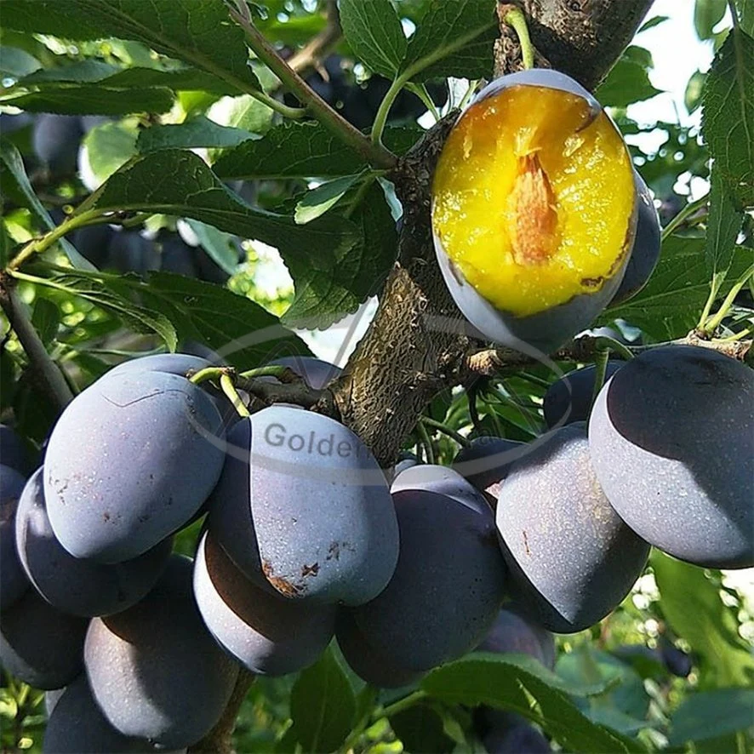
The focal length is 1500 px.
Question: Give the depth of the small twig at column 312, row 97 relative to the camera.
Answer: Estimated at 36.5 cm.

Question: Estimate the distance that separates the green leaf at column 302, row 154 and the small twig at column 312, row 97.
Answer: My estimate is 5.8 cm.

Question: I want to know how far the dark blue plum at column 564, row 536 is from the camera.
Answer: Approximately 34.8 cm.

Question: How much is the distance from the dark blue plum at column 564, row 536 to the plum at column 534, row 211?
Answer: Roughly 8.1 cm in a straight line.

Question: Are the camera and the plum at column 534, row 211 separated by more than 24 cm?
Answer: yes

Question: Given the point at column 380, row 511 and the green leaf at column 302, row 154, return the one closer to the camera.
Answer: Pretty sure it's the point at column 380, row 511.

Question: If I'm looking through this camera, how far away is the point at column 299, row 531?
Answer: Around 33.3 cm.

